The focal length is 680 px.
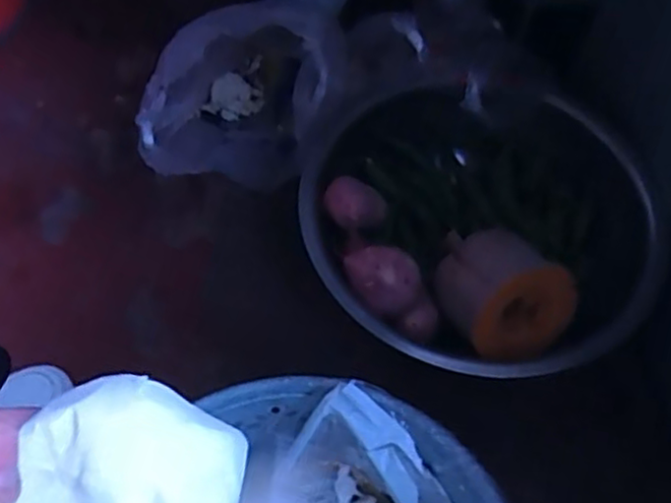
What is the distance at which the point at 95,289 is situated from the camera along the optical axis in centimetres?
77.5

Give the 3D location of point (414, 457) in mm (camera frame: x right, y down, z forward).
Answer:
(48, 125, 413)

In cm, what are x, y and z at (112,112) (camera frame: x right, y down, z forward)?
(-28.8, -17.9, 87.5)

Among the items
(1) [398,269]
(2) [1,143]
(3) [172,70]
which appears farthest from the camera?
(2) [1,143]

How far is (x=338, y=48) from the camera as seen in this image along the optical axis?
2.511 ft

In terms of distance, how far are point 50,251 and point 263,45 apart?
363 mm

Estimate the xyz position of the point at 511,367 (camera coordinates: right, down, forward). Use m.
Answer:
(0.153, 0.101, 0.596)

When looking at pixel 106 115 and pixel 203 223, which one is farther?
pixel 106 115

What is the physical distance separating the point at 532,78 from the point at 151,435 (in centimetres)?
61.8

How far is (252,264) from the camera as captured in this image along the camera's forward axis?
2.531ft

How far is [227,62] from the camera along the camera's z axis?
851mm

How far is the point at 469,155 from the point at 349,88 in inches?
6.36

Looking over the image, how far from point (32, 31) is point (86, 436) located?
31.89 inches

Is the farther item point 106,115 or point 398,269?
point 106,115

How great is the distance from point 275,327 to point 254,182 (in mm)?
164

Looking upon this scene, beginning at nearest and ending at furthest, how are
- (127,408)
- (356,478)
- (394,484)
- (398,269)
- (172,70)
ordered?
(127,408), (394,484), (356,478), (398,269), (172,70)

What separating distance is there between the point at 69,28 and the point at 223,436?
790 mm

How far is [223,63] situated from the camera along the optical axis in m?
0.84

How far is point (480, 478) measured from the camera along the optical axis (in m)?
0.40

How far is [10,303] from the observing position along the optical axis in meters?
0.76

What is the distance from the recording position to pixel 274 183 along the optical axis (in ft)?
2.52

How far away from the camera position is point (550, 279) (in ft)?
2.04

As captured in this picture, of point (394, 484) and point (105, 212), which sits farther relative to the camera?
point (105, 212)
